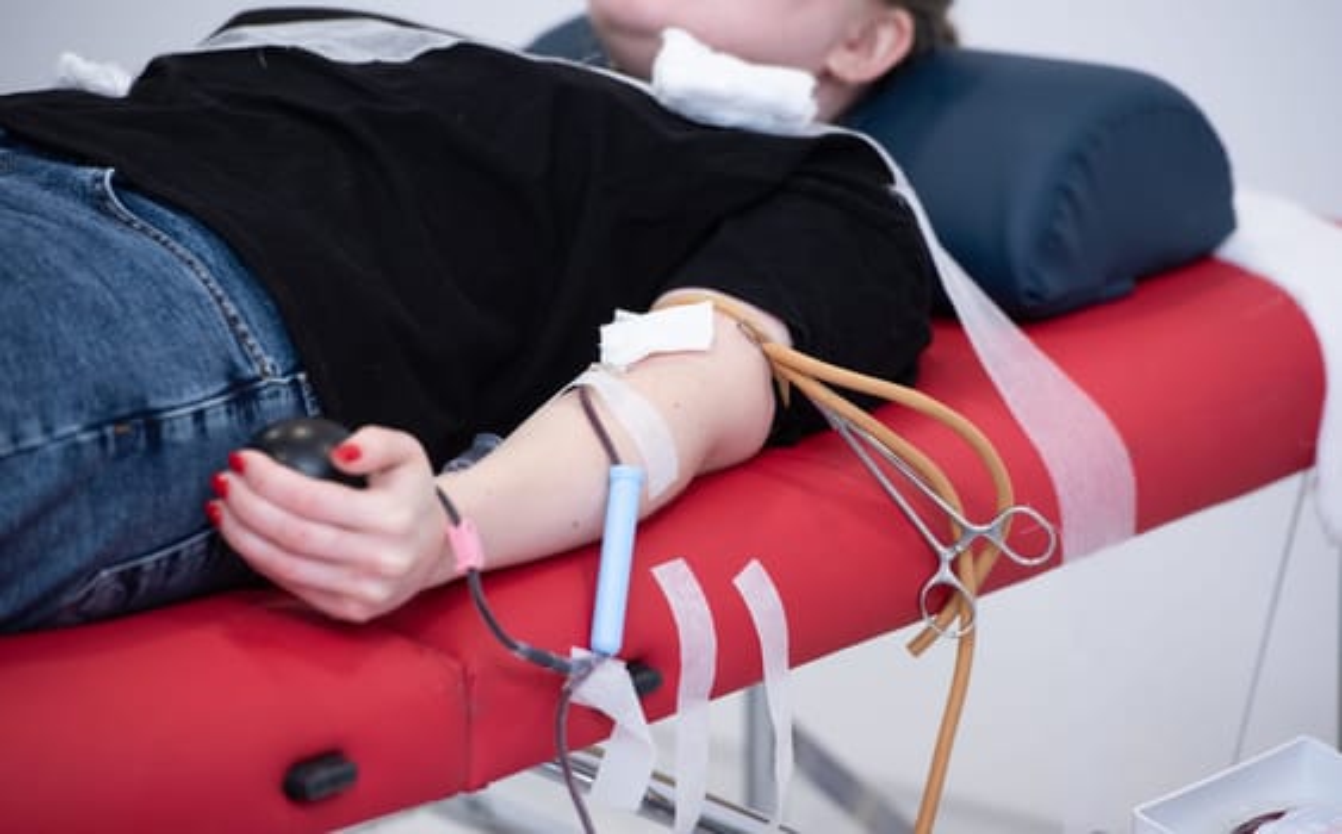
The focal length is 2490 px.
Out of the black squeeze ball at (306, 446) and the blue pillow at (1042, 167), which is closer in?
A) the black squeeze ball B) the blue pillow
A)
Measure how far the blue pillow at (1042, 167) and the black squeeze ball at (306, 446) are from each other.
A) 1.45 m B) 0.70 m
B)
